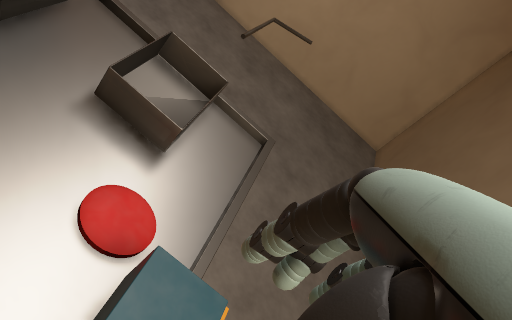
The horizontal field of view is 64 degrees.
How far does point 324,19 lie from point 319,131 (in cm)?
93.9

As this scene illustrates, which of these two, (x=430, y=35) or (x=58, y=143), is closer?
(x=58, y=143)

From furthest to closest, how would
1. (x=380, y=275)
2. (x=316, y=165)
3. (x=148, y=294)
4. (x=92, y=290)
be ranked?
(x=316, y=165)
(x=92, y=290)
(x=148, y=294)
(x=380, y=275)

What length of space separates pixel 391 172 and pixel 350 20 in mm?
3563

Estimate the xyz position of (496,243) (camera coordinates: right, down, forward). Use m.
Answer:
(0.038, 0.013, 0.066)

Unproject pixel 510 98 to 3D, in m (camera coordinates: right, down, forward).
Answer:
(1.667, -0.403, 2.706)

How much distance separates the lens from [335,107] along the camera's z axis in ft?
12.579

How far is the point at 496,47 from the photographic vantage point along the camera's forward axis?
3.187 m

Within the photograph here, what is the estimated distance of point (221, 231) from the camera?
90.5cm

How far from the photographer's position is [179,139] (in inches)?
40.85

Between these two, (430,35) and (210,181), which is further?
(430,35)

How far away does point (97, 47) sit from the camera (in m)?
1.045

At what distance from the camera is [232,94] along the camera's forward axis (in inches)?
115.58

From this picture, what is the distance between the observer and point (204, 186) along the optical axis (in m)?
0.997

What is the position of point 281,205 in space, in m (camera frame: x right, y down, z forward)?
(0.157, 0.281, 2.549)

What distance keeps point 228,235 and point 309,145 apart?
4.294 ft

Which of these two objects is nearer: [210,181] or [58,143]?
[58,143]

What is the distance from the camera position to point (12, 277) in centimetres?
62.7

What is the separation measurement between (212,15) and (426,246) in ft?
11.853

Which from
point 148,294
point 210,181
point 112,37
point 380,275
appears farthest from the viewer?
point 112,37

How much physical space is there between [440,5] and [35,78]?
3119 millimetres

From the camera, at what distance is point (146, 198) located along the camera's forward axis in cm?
86.9

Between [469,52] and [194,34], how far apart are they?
2153mm
